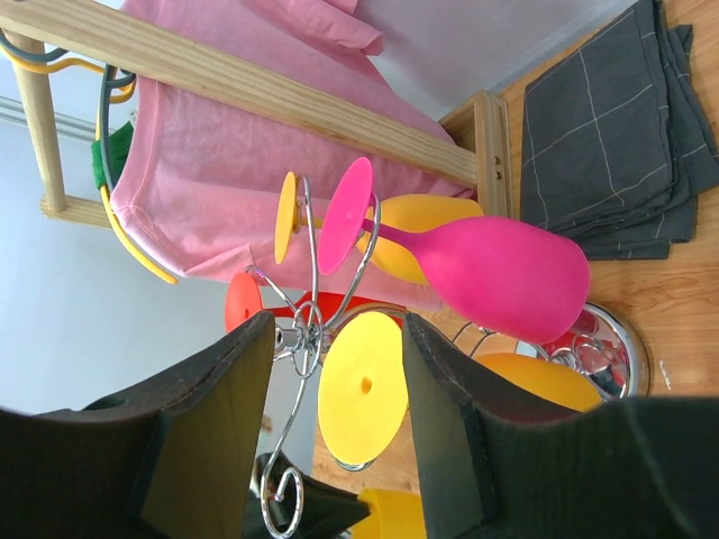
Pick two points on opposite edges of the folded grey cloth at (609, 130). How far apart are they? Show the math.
Real size ≈ 21.3 cm
Opposite edges: (522, 130), (710, 130)
Size in pixels = 710 - 522 = 188 px
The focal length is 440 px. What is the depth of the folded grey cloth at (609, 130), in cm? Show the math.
Depth = focal length × real size / size in pixels = 440 × 21.3 / 188 = 49.9 cm
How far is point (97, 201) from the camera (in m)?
0.879
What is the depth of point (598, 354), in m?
0.438
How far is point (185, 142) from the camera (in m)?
0.419
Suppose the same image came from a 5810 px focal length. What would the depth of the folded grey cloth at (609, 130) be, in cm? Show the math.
Depth = focal length × real size / size in pixels = 5810 × 21.3 / 188 = 658.3 cm
